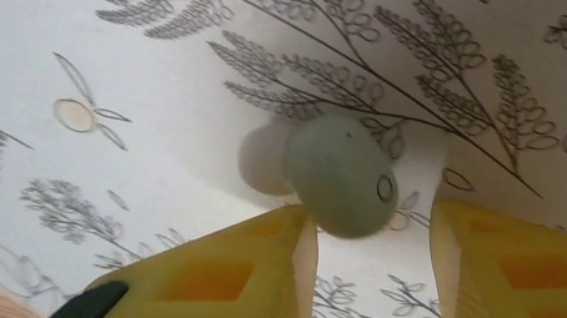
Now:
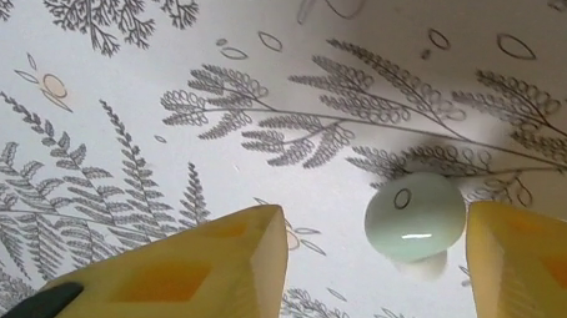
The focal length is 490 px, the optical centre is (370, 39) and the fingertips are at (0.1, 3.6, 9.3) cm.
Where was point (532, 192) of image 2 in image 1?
[407, 145]
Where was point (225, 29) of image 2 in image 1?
out of view
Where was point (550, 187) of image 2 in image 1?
[427, 145]
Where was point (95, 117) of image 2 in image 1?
out of view
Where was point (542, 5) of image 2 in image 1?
out of view
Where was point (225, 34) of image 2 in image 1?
out of view
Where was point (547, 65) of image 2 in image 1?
[494, 14]
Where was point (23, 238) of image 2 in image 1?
out of view
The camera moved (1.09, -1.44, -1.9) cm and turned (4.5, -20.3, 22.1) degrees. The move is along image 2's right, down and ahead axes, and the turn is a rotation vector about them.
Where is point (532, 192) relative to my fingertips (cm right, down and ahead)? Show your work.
Match in image 1: (407, 145)
Lens distortion: small
With the camera's turn undone = (407, 145) rotated by (-4.5, 20.3, -22.1) degrees = (645, 139)
Disparity in x = 645 - 532 = 113 px
Pixels from centre = 645 - 370 = 275 px
Depth = (focal length * move right - pixels from centre * move ahead) / disparity = (490 * 1.09 - 275 * (-1.9)) / 113 = (534.1 - (-522.5)) / 113 = 1056.6 / 113 = 9.4 cm
Right of the camera = (x - centre x) * depth / focal length = (532 - 370) * 9.4 / 490 = 3.1 cm
Down from the camera = (y - centre y) * depth / focal length = (192 - 39) * 9.4 / 490 = 2.9 cm
From the fingertips = (right, down, depth) - fingertips = (3.1, 2.9, 9.4) - (0.1, 3.6, 9.3) = (3.0, -0.7, 0.1) cm
Between the fingers? maybe
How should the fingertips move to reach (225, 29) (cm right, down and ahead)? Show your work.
Match in image 1: out of view, so can't triangulate
Estimated depth ≈ 10.2 cm
Right of the camera = (x - centre x) * depth / focal length = (225 - 370) * 10.2 / 490 = -3.0 cm
Down from the camera = (y - centre y) * depth / focal length = (29 - 39) * 10.2 / 490 = -0.2 cm
From the fingertips = (right, down, depth) - fingertips = (-3.0, -0.2, 10.2) - (0.1, 3.6, 9.3) = (-3.1, -3.8, 0.9) cm
Between the fingers? no
